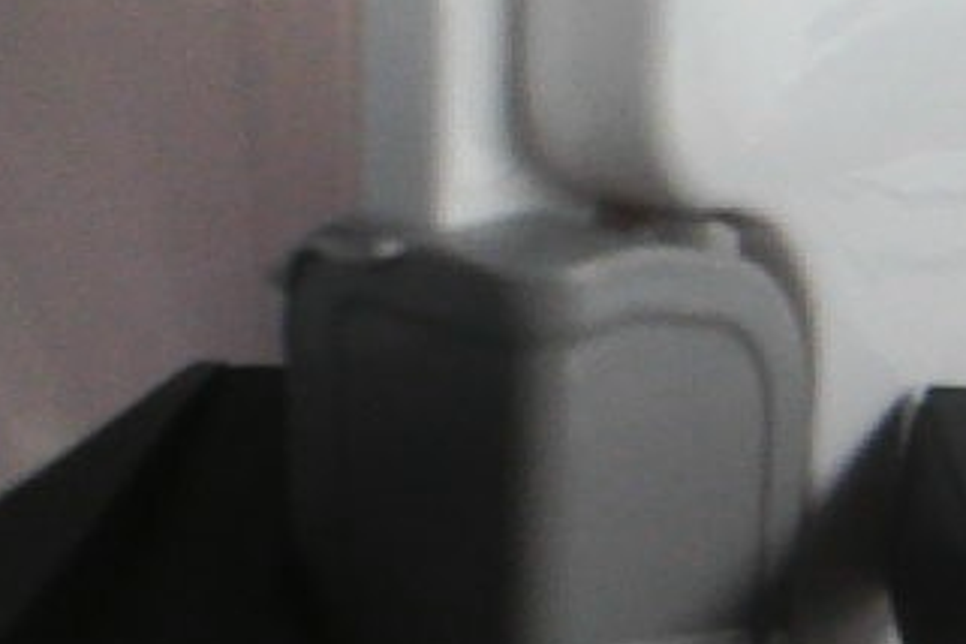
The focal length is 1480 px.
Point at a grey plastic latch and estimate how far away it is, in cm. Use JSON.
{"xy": [546, 410], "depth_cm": 8.2}
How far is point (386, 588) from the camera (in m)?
0.090
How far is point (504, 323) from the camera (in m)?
0.080
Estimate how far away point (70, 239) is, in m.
0.125
